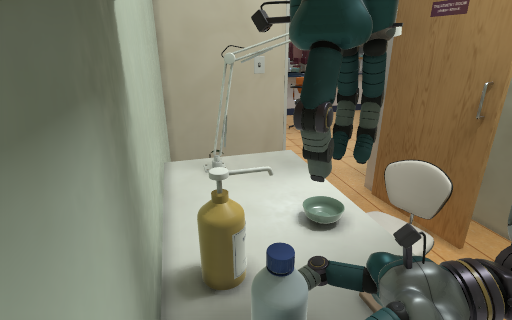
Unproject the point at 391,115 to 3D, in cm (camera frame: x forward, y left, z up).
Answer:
(250.4, -112.0, 36.8)

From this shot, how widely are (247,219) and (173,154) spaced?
1.595 metres

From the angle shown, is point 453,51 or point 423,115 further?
point 423,115

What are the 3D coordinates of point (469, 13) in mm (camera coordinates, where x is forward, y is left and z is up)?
(1821, -1283, 880)

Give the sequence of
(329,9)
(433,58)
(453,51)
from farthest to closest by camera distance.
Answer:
(433,58) → (453,51) → (329,9)

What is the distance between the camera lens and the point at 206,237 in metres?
0.548

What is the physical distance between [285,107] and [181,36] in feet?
3.001

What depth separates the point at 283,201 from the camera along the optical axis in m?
0.915

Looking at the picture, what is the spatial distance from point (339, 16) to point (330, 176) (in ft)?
10.078

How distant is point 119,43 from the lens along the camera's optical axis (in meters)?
0.406

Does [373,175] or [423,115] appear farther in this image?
[373,175]

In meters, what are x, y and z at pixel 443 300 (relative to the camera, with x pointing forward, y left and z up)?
(0.374, -0.231, -0.173)

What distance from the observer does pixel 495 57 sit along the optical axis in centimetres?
172.0

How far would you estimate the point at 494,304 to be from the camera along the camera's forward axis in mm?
370

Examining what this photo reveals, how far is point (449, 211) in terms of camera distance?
83.50 inches

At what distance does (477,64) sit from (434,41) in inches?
13.94

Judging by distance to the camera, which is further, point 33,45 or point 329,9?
point 329,9

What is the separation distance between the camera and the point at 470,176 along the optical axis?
194.7cm

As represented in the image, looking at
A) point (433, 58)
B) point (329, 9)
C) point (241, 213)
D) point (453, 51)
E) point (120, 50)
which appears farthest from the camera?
point (433, 58)

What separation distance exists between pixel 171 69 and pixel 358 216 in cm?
170.2

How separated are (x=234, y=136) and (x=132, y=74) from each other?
73.09 inches

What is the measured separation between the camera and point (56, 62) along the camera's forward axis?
0.171 metres

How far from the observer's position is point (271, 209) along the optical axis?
872 millimetres
